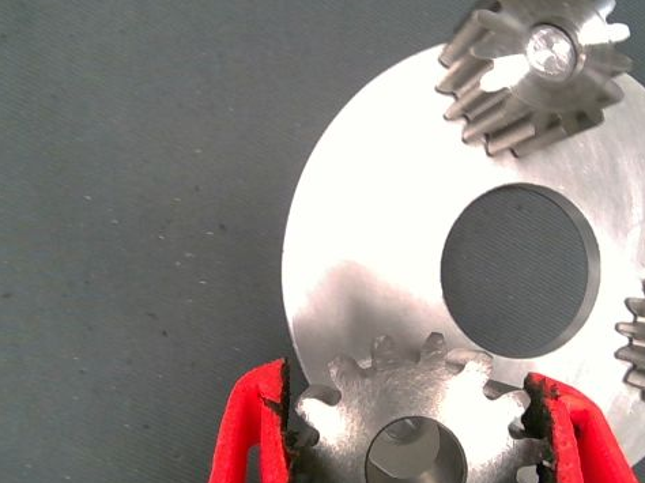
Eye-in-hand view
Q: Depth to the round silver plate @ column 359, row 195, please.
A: 14.9cm.
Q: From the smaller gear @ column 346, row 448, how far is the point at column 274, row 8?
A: About 12.6cm apart.
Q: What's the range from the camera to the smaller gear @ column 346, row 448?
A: It's about 7.7cm away.
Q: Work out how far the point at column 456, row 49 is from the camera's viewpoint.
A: The camera is 14.1cm from the point at column 456, row 49.
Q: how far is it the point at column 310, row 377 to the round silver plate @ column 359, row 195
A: I get 5.2cm.
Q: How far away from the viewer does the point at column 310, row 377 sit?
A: The camera is 14.7cm from the point at column 310, row 377.
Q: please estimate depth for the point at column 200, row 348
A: About 14.9cm from the camera.
